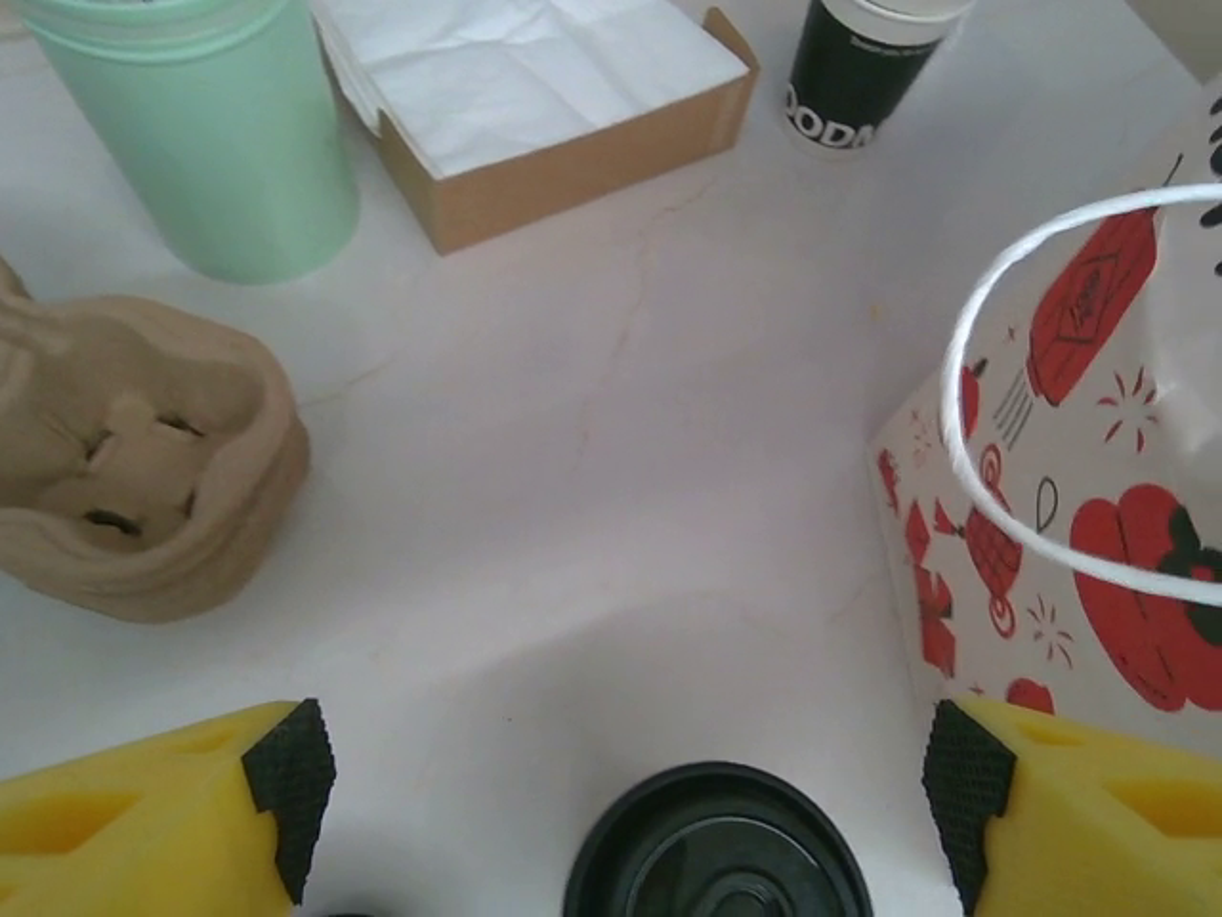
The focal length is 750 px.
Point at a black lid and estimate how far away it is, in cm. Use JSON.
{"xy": [711, 839], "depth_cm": 20.7}
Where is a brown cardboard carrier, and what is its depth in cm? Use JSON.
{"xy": [478, 205], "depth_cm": 39.9}
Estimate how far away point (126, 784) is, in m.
0.071
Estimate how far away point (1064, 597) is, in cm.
24.4
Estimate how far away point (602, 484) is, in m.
0.375
